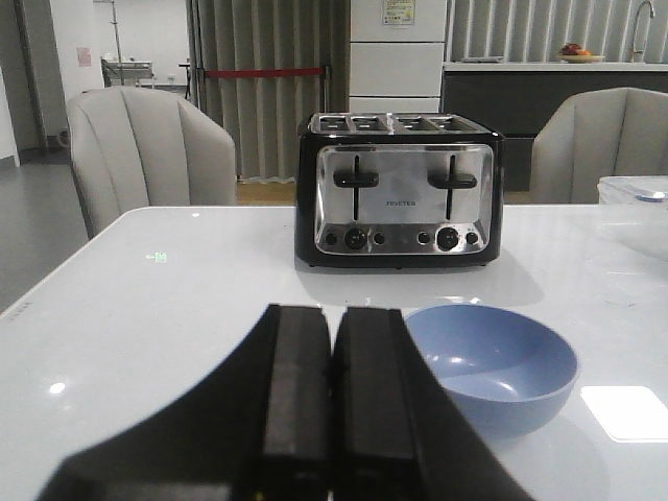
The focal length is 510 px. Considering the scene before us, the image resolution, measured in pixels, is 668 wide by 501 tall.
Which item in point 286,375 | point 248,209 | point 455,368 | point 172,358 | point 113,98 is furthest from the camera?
point 113,98

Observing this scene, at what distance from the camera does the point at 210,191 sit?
5.380 ft

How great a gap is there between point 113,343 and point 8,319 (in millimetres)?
134

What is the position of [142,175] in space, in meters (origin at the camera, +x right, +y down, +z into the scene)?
(-0.584, -0.156, 1.561)

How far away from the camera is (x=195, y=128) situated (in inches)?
62.38

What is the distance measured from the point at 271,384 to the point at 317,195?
53.7cm

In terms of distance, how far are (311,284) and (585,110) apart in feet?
4.544

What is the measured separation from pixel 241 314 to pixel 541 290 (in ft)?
1.141

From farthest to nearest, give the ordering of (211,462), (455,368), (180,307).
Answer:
(180,307) → (455,368) → (211,462)

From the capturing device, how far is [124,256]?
0.701 meters

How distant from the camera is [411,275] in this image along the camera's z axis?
2.117 ft

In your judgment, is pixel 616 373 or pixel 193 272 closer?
pixel 616 373

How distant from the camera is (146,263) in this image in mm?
678

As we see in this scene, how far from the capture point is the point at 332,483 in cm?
7.2

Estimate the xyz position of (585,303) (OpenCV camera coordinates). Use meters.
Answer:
(0.280, 0.085, 0.577)

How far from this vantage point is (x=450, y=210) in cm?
63.0

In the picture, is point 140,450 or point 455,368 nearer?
point 140,450

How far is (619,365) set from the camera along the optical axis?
1.514 feet

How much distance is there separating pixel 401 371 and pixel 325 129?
59.5 centimetres

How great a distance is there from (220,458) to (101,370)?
0.444 meters

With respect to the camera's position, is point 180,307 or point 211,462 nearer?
point 211,462

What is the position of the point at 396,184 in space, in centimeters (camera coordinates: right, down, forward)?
(7.4, -5.2, 61.8)

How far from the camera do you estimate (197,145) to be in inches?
62.69
